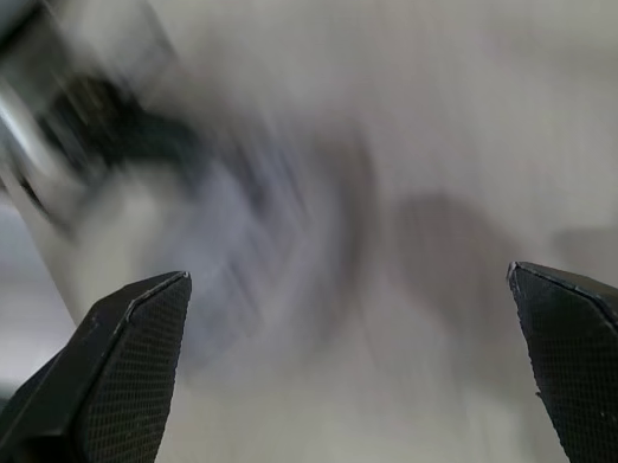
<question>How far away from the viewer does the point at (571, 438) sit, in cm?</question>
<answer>7.8 cm</answer>
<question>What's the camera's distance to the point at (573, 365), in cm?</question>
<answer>7.7 cm</answer>
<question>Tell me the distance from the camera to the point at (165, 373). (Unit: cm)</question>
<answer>8.6 cm</answer>
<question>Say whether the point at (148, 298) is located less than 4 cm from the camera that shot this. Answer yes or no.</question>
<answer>No</answer>
